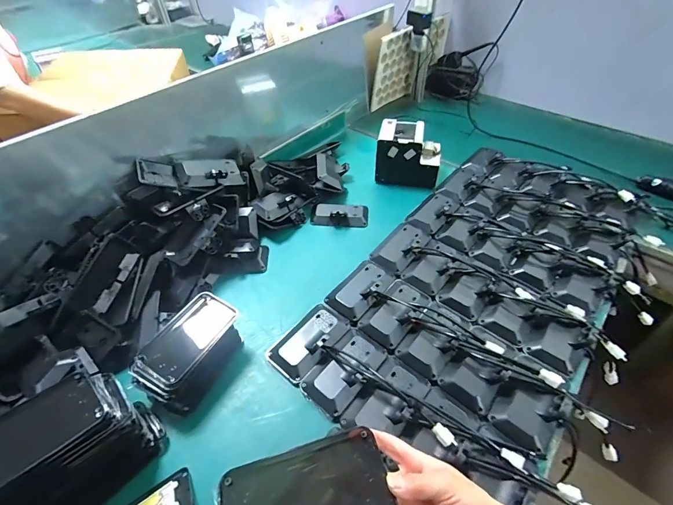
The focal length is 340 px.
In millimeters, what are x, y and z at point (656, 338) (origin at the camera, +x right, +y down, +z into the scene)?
(1099, 295, 1168)

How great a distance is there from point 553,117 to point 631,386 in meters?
1.101

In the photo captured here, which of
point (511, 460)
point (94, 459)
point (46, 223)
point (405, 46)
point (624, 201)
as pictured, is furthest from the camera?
point (405, 46)

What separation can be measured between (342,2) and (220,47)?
2.820ft

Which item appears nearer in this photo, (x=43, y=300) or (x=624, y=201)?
(x=43, y=300)

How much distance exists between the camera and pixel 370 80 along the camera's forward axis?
4.208 ft

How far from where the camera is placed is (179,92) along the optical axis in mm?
1162

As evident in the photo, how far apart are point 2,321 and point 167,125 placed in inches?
32.03

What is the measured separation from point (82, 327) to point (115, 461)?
0.251 m

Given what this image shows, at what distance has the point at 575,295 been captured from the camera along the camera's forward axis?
71.4 cm

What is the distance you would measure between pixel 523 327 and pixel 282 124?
1.078 m

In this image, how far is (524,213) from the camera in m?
0.897

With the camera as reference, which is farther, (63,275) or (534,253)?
(534,253)

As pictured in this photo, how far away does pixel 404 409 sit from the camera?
556 millimetres

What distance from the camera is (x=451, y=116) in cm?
132.8

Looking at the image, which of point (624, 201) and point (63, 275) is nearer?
point (63, 275)

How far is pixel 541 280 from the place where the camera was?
0.749 m

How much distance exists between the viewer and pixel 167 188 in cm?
76.8

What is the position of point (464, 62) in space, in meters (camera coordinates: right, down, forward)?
(0.535, -0.793, 1.418)

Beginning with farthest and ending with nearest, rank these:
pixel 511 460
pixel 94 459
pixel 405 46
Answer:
pixel 405 46 → pixel 94 459 → pixel 511 460

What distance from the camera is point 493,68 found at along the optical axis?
143.1 centimetres

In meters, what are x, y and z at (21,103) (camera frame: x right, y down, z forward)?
(-0.807, -0.382, 0.870)

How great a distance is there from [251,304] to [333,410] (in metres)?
0.295
